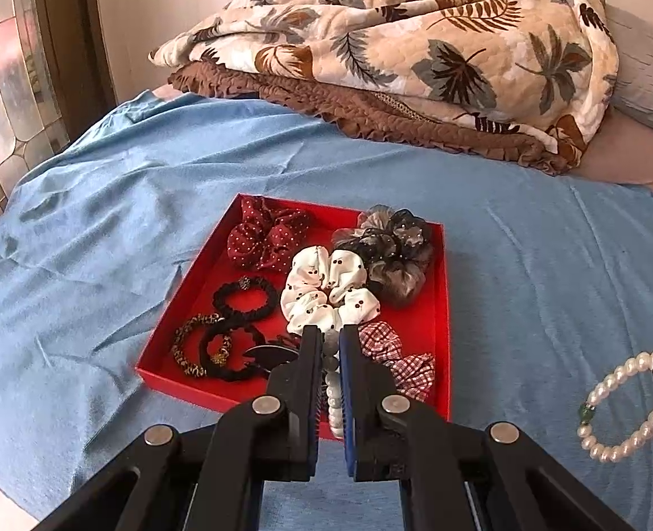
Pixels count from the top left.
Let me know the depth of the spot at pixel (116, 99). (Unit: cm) 95.2
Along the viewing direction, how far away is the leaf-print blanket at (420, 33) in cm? 46.8
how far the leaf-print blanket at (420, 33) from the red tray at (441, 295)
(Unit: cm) 43.9
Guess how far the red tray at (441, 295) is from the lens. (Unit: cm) 31.1
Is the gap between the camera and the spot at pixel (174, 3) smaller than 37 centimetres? no
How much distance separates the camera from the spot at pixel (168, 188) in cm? 44.5
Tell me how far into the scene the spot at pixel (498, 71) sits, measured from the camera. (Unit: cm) 44.3
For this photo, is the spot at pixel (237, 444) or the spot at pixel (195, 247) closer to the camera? spot at pixel (237, 444)
